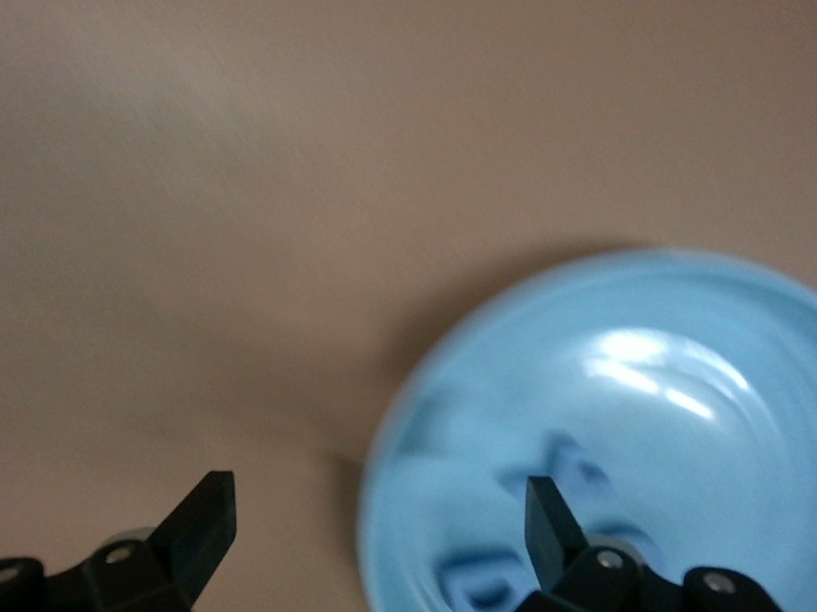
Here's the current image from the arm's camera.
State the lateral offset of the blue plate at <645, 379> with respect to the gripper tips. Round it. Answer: Right by 0.10 metres
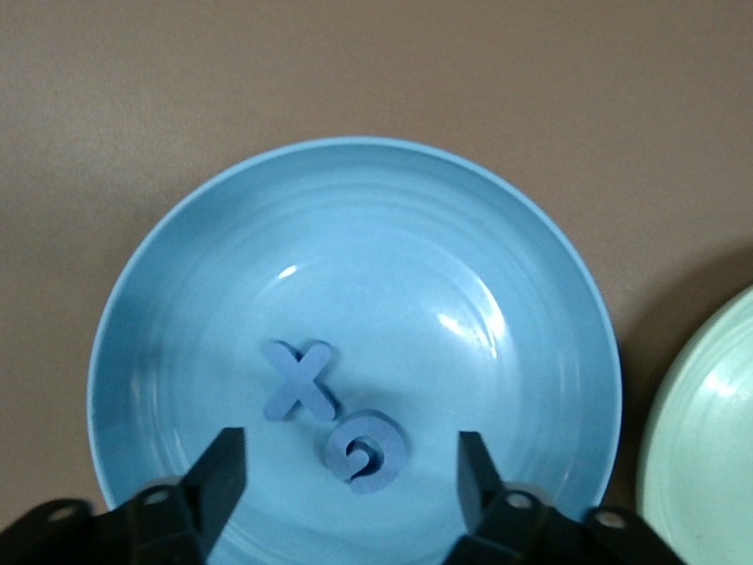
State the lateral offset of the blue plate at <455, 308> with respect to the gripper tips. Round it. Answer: Right by 0.04 metres
